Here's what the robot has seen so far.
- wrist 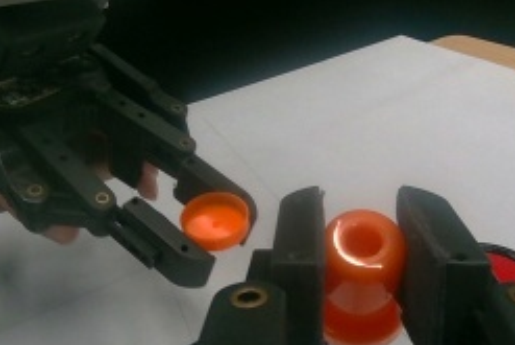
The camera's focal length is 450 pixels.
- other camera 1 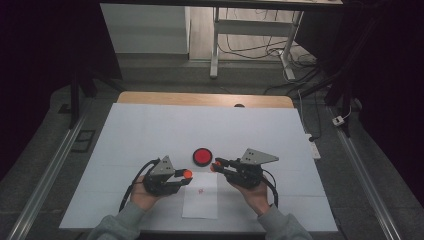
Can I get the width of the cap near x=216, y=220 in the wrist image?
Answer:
about 1.0 inches
